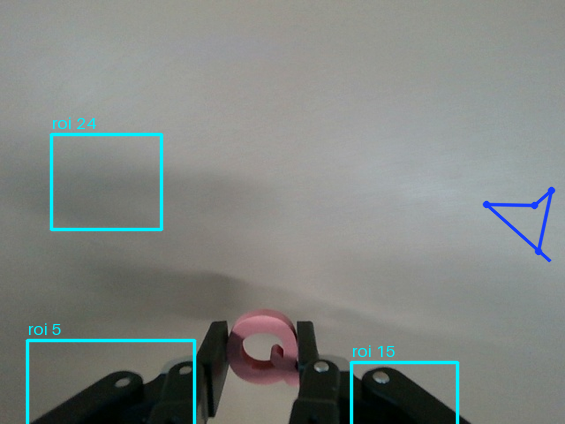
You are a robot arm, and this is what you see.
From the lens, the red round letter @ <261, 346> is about 0.22 metres away.
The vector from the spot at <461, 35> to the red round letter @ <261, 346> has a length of 0.24 metres.
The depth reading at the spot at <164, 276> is 0.22 metres.
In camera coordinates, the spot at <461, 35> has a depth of 0.21 metres.
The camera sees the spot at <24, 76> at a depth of 0.21 metres.
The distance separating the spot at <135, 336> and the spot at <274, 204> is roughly 0.13 metres.
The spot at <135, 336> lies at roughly 0.22 metres from the camera.
